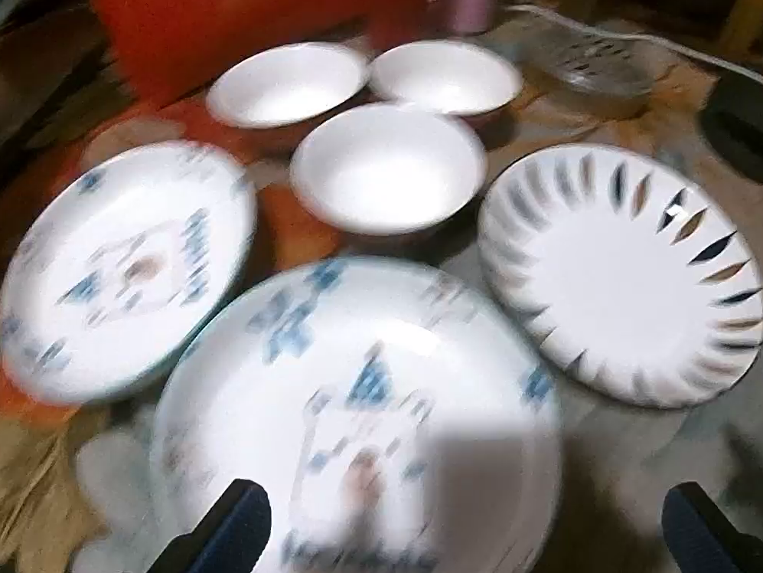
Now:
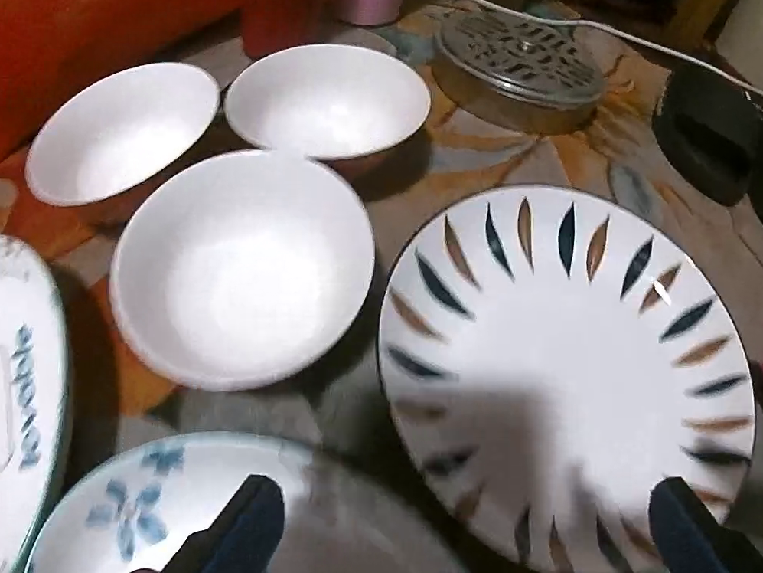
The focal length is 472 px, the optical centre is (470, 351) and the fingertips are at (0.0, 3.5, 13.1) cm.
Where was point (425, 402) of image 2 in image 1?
[510, 274]
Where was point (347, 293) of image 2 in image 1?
[463, 190]
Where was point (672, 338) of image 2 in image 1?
[698, 263]
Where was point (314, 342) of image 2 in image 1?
[439, 219]
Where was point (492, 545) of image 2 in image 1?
[556, 362]
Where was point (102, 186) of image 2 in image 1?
[279, 116]
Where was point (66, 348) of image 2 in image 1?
[251, 214]
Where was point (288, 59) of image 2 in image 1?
[413, 49]
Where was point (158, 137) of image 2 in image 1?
[320, 91]
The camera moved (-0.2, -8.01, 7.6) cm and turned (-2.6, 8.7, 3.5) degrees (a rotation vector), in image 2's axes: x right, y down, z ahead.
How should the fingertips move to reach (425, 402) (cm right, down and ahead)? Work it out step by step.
Same point in image 1: (510, 274)
Lens distortion: small
With the camera's turn undone = (510, 274) rotated by (2.6, -8.7, -3.5) degrees = (433, 252)
Parallax in y = 252 - 402 = -150 px
Pixels from centre = 252 - 351 = -99 px
Depth = (focal length * move down - pixels from centre * move ahead) / parallax = (472 * (-8.01) - (-99) * 7.6) / (-150) = (-3780.72 - (-752.4)) / (-150) = -3028.32 / (-150) = 20.2 cm
Right of the camera = (x - centre x) * depth / focal length = (425 - 470) * 20.2 / 472 = -1.9 cm
Down from the camera = (y - centre y) * depth / focal length = (402 - 351) * 20.2 / 472 = 2.2 cm
From the fingertips = (right, down, depth) - fingertips = (-1.9, 2.2, 20.2) - (0.0, 3.5, 13.1) = (-1.9, -1.3, 7.1) cm
Would closing now pinch that exact spot? no
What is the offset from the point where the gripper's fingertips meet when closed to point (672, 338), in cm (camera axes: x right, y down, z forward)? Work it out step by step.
Same point in image 1: (698, 263)
Lens distortion: too large to triangulate
Depth by eye ~ 25.4 cm
Right of the camera ~ 11.6 cm
Down from the camera ~ -0.8 cm
From the fingertips = (right, down, depth) - fingertips = (11.6, -0.8, 25.4) - (0.0, 3.5, 13.1) = (11.6, -4.3, 12.3) cm
Would closing now pinch that exact spot? no
